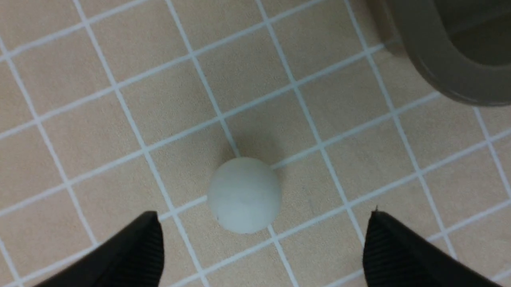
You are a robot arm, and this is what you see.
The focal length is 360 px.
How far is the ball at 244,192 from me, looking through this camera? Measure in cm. 17.6cm
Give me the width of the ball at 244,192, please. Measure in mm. 38mm
